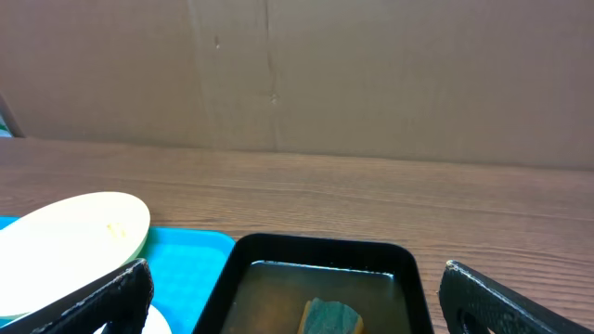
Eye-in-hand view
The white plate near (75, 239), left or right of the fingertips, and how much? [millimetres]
left by 280 mm
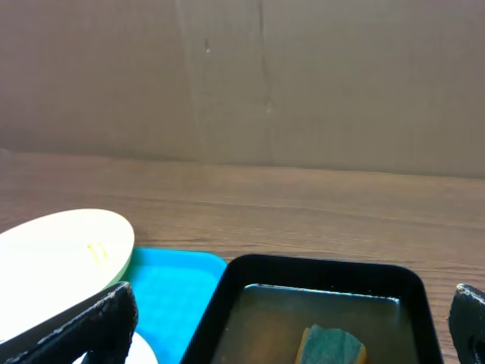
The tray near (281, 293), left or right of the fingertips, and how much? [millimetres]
left by 11 mm
